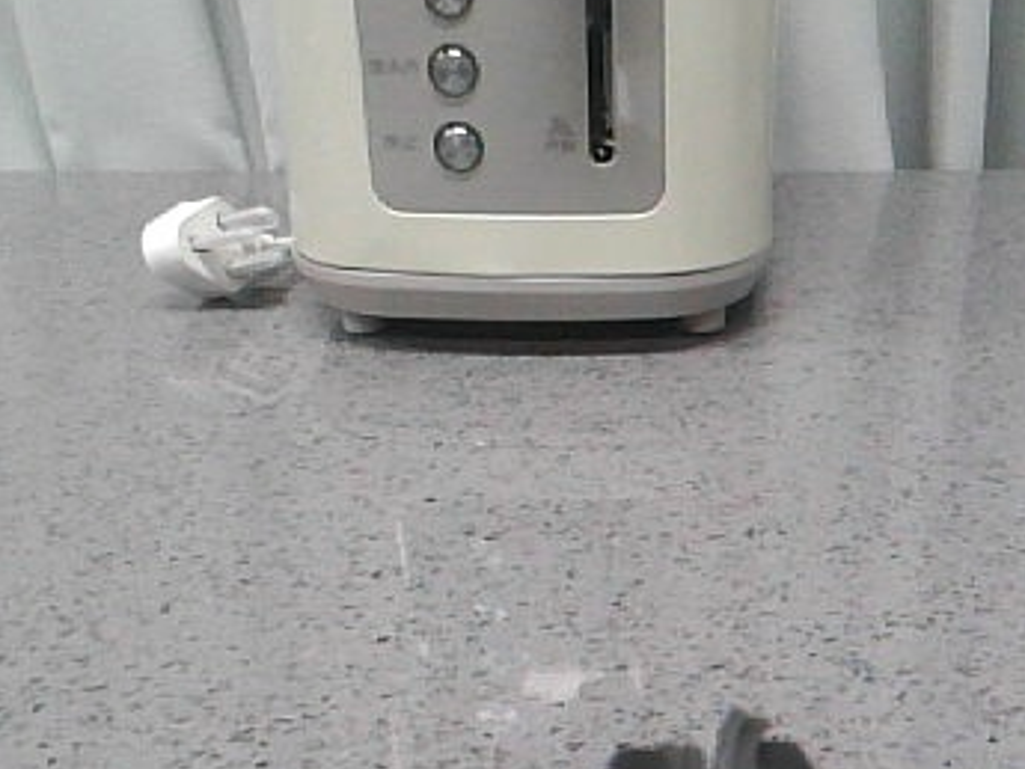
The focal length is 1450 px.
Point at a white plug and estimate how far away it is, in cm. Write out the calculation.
Pixel: (209, 244)
Edge pixels: (216, 197), (216, 295)
Apparent span = 295 - 197 = 98 px
Real span: about 3.3 cm
Distance from the camera = focal length * real span / apparent span = 1450 * 3.3 / 98 = 48.8 cm
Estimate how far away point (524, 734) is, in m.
0.27
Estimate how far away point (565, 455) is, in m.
0.38
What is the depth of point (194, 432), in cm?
39.4
